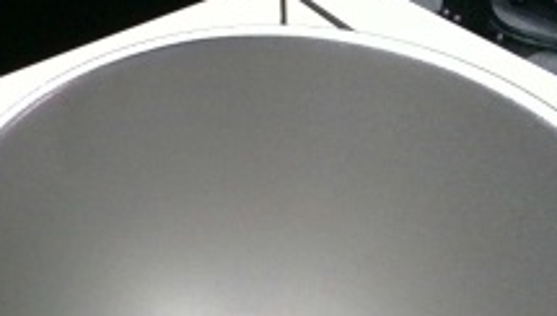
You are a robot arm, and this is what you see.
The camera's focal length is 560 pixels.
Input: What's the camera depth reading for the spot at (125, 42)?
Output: It's about 20 inches away.
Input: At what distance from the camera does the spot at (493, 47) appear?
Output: The depth is 18 inches.
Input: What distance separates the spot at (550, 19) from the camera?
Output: About 65 inches.
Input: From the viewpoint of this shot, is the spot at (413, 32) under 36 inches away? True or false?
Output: True.
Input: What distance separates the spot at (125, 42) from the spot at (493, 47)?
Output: Approximately 12 inches.
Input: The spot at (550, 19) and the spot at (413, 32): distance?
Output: About 53 inches, straight-line.
